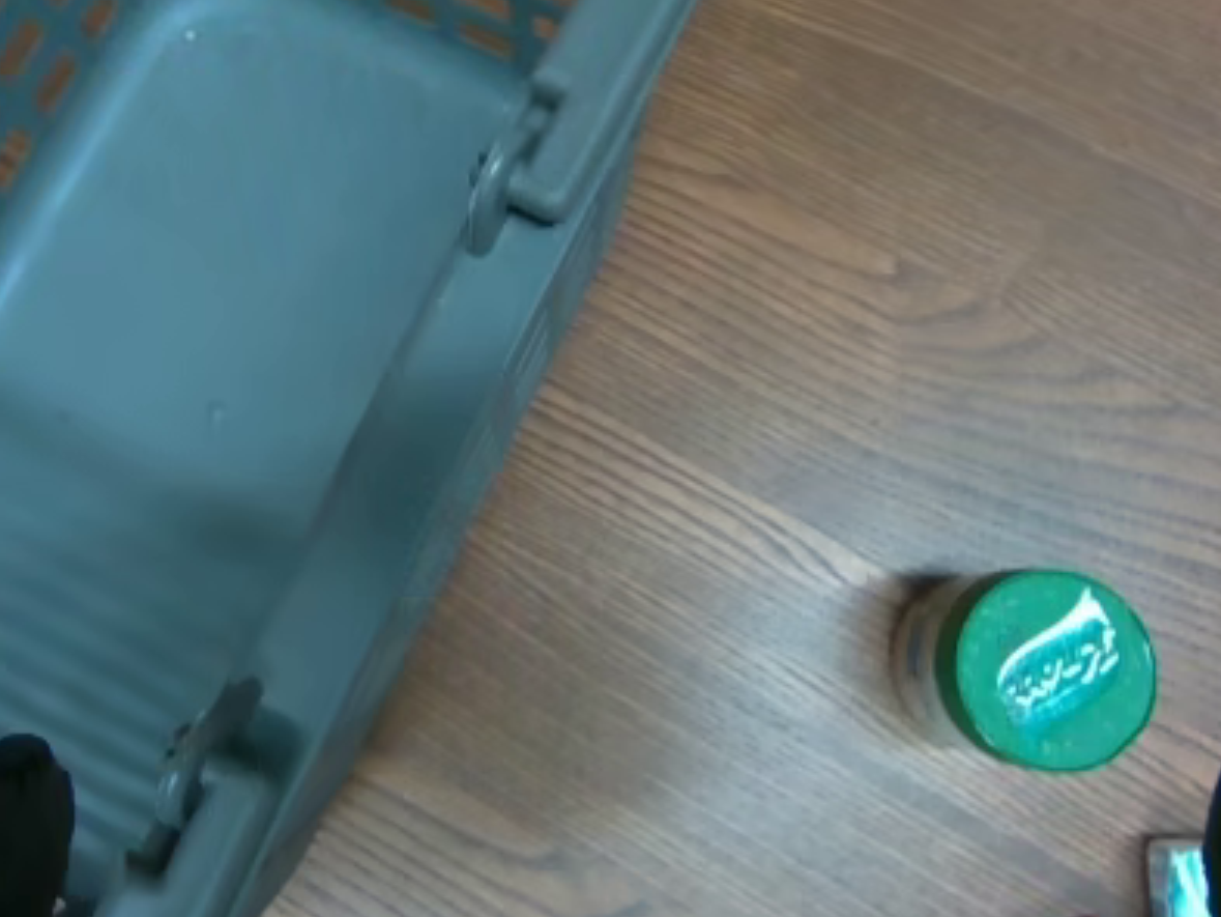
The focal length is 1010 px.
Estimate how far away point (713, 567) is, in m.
0.42
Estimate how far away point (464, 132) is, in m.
0.44
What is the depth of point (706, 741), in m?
0.41
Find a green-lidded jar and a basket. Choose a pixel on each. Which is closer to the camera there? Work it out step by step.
Green-lidded jar: pixel (1020, 641), depth ≈ 32.6 cm
Basket: pixel (122, 160), depth ≈ 44.2 cm
Depths: 32.6 < 44.2
Closer to the camera: green-lidded jar
